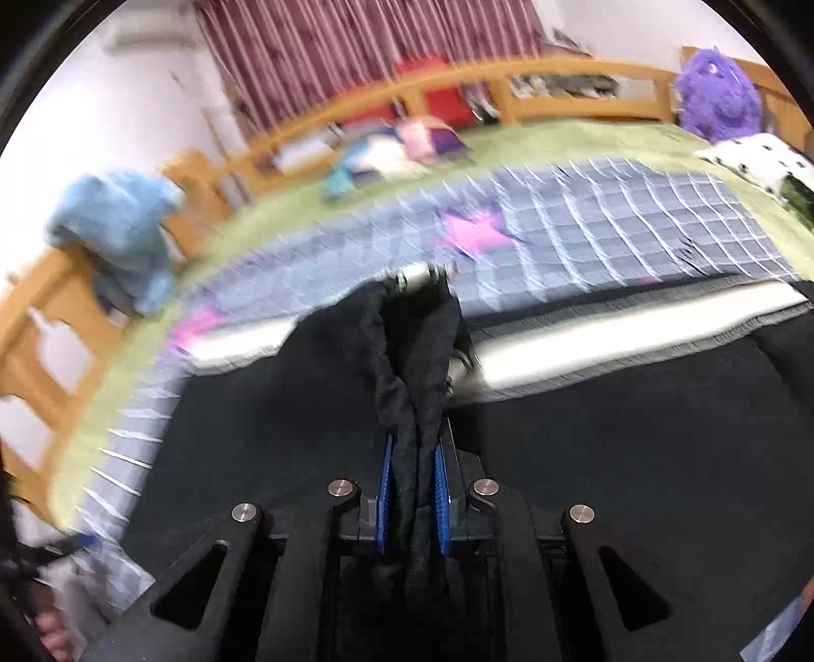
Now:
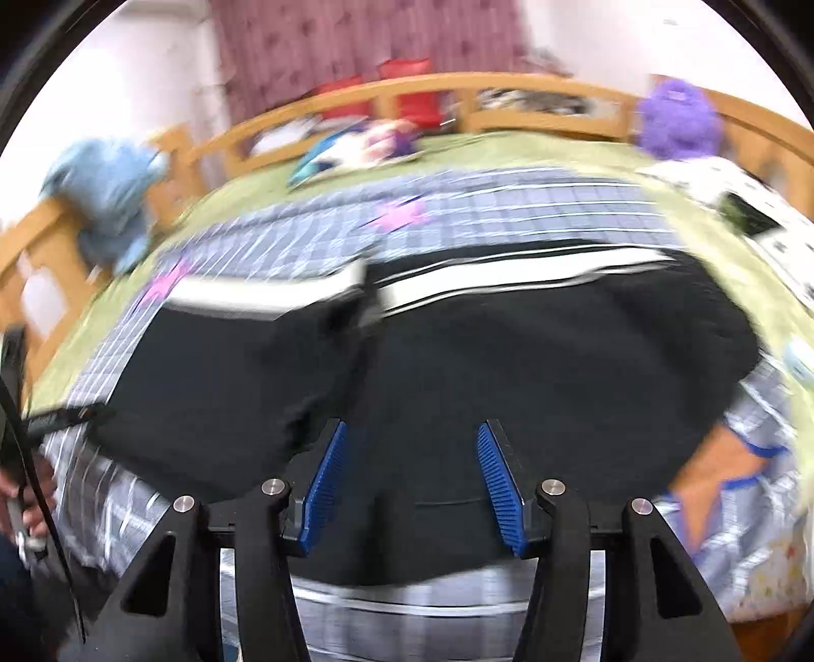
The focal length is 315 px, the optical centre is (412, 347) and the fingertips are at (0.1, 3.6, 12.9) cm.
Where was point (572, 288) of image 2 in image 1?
[725, 348]
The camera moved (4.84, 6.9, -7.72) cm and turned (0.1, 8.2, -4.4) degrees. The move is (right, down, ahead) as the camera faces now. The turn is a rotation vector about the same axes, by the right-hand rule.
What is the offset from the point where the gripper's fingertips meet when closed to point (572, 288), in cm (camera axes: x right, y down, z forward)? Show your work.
Same point in image 1: (725, 348)
Lens distortion: too large to triangulate
Depth by eye ~ 23.6 cm
Right of the camera ~ 13.4 cm
Down from the camera ~ -4.9 cm
From the fingertips = (right, down, depth) - fingertips = (13.4, -4.9, 23.6) - (0.1, 3.6, 12.9) = (13.3, -8.5, 10.7) cm
Is that point where the fingertips would close? no
